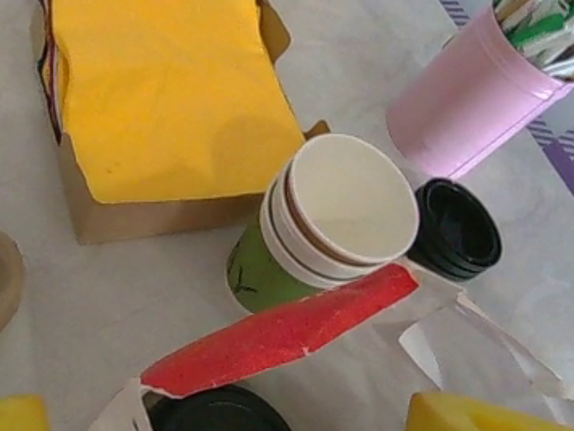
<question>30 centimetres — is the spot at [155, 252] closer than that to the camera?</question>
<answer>no</answer>
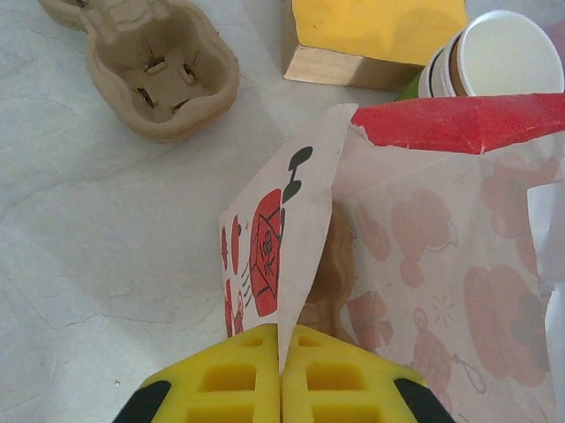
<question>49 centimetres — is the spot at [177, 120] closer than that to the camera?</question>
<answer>yes</answer>
